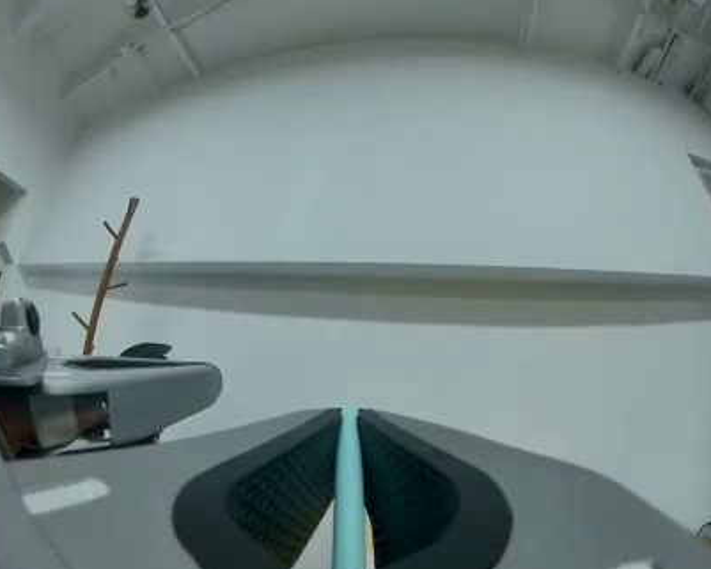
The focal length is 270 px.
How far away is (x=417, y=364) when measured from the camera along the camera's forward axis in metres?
0.810

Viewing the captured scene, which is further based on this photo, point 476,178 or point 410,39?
point 410,39

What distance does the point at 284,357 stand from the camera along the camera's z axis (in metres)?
0.879

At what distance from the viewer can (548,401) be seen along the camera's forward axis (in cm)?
70.2

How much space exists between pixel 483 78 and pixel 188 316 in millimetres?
1758

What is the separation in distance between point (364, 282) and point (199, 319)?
67.4 cm

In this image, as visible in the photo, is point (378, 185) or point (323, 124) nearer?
point (378, 185)

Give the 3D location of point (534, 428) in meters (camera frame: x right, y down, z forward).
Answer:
(0.550, 0.442, 0.682)

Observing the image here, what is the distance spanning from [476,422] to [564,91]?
1.587m

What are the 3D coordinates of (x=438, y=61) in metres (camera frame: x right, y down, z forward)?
(0.457, -1.206, 1.162)

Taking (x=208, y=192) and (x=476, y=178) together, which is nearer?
(x=476, y=178)

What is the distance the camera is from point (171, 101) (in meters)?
1.491

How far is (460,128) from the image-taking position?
950mm

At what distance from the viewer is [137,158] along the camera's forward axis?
127.6 centimetres

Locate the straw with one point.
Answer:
[348,506]

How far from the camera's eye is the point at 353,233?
0.842 meters

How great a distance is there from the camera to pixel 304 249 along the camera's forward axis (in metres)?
0.847

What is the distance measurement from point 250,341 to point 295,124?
0.960m
